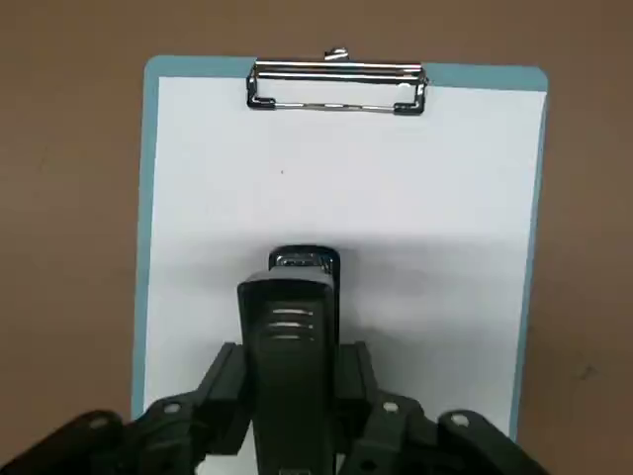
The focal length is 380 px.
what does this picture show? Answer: A black gripper with a dark stapler-like object in its jaws, over a clipboard of white paper on a brown surface.
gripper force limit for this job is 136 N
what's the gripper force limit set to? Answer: 136 N
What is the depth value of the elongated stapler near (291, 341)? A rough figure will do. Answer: 5 in
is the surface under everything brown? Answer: yes, it's brown
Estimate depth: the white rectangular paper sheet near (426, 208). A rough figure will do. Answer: 8 in
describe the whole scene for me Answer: A clipboard with a blue-green border and blank white paper lies on a brown surface, its metal clip at the top. A black gripper reaches in from the bottom, with a dark stapler-like object between its jaws. The object casts a soft shadow on the page.
